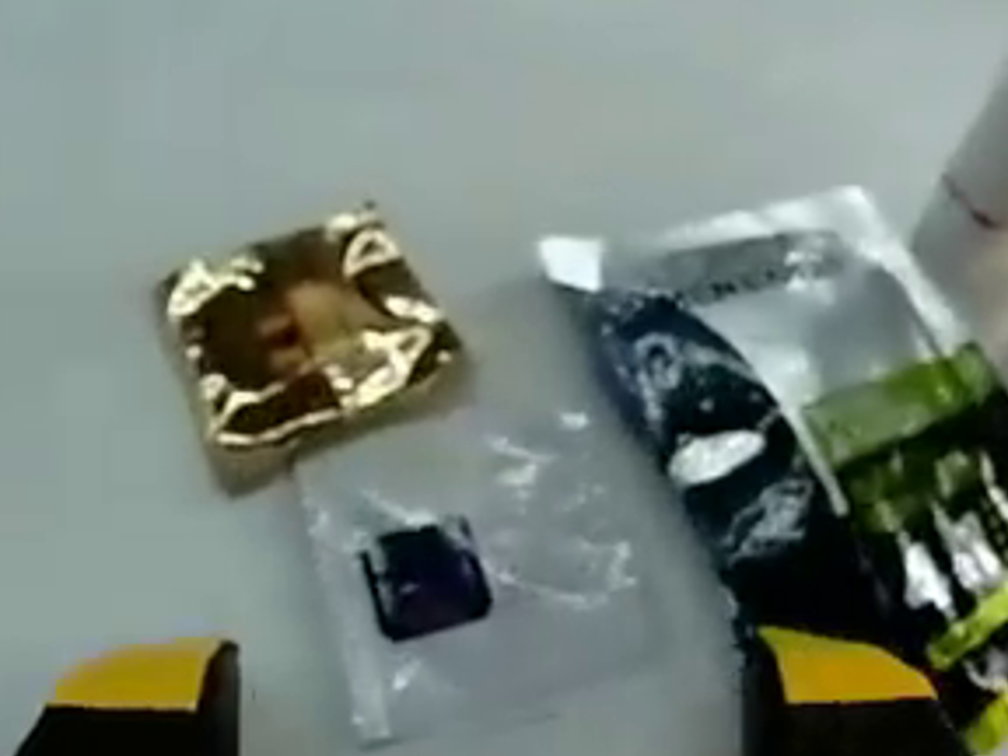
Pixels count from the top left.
Question: If something struck the shiny gold packet seen at <299, 337> on its right as seen in the photo, would the shiny gold packet seen at <299, 337> move toward the edge or the middle of the frame?
Answer: the edge

Question: Moving sideways at a steady speed, the shiny gold packet seen at <299, 337> would exit the picture quickest by heading which way, left or right?
Answer: left

